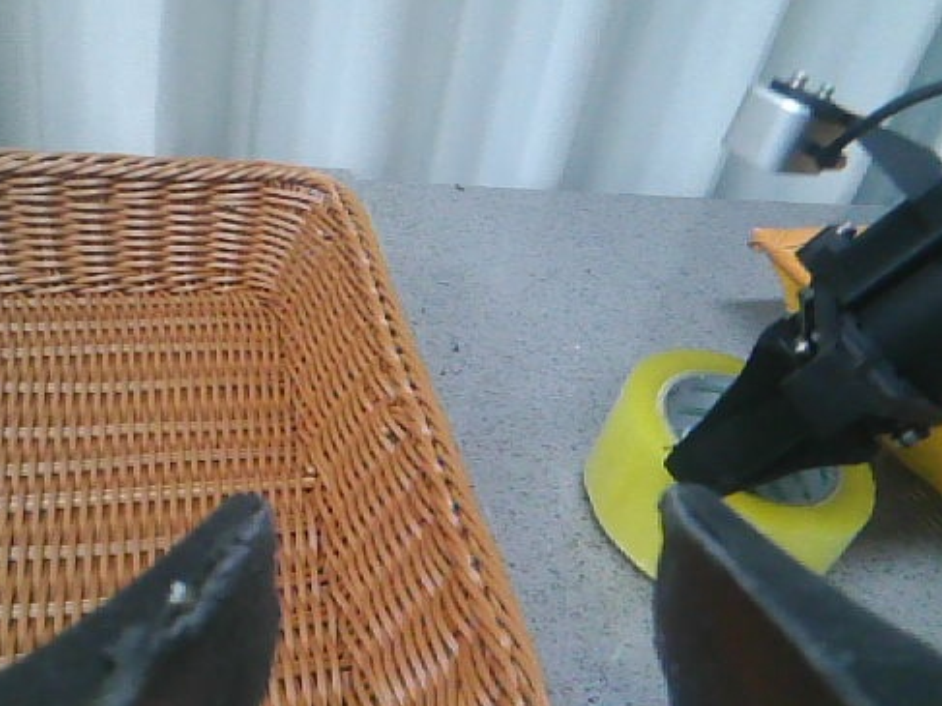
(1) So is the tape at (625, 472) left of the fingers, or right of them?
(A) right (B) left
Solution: A
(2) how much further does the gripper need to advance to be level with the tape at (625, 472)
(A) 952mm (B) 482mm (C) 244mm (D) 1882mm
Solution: C
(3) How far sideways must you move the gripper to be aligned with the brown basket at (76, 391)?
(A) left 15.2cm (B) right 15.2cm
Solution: A
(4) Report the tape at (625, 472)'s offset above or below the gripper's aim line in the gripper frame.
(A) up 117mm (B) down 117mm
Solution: B
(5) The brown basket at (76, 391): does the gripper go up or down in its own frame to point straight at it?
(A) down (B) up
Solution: A
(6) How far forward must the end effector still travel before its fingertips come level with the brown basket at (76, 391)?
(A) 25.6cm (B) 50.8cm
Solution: A
